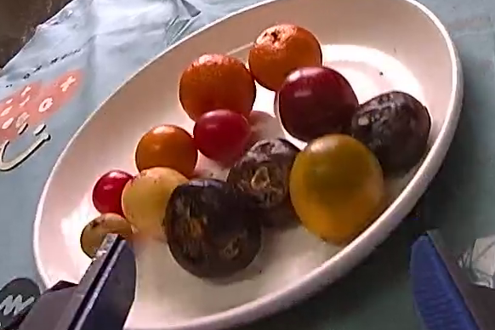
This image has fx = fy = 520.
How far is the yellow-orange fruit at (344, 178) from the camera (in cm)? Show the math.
Real size ≈ 4.1 cm
Endpoints: (300, 223), (371, 152)
Size in pixels = √((371 - 300)² + (223 - 152)²) = 100 px
Distance from the camera = focal length × real size / size in pixels = 520 × 4.1 / 100 = 21.3 cm
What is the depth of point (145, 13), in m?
0.557
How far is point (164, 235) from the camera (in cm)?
24.9
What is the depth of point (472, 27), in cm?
28.0
